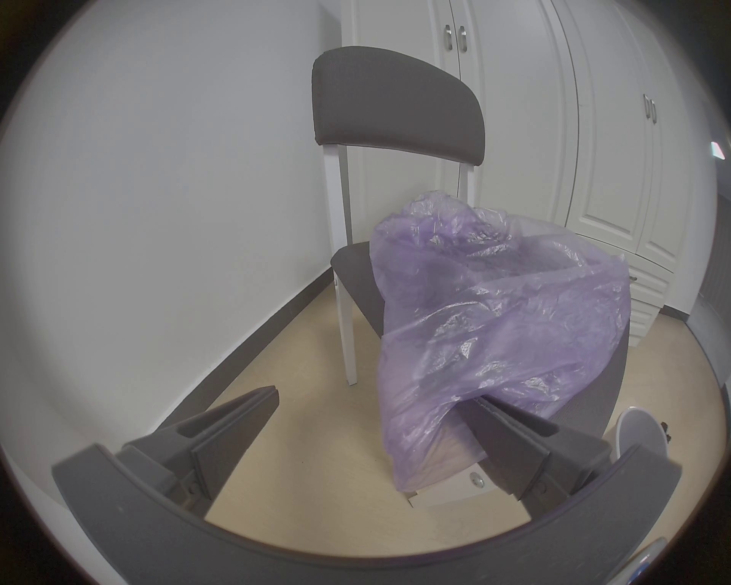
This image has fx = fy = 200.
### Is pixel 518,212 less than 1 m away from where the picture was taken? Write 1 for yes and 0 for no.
1

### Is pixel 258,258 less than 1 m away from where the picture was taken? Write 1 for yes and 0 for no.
1

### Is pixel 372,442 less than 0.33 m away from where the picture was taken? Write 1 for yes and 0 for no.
0

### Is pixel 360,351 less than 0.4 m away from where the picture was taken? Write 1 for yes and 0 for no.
0

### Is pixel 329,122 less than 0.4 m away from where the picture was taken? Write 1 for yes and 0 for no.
1

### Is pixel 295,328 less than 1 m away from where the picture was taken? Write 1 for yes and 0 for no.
1

